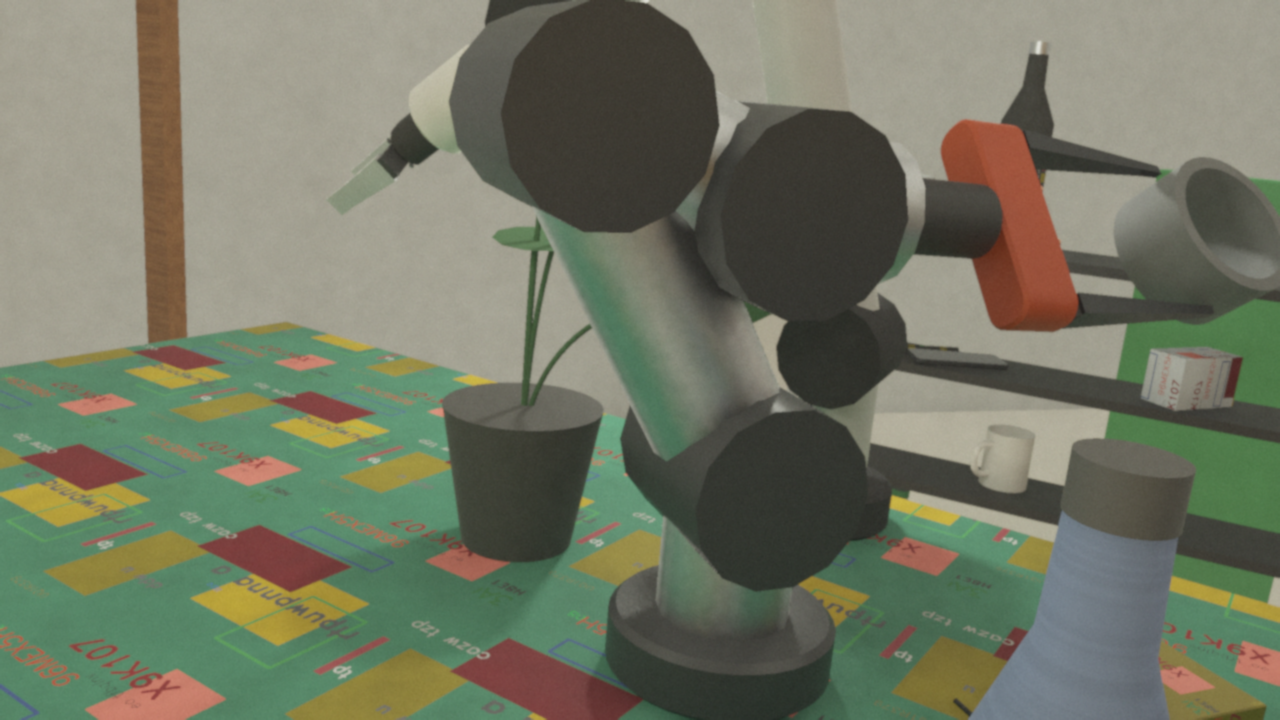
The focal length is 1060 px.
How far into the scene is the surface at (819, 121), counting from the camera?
roughly 46.8 centimetres

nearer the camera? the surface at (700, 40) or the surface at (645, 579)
the surface at (645, 579)

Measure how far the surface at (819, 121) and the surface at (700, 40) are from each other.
roughly 316.9 centimetres

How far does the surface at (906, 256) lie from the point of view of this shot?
roughly 53.0 centimetres

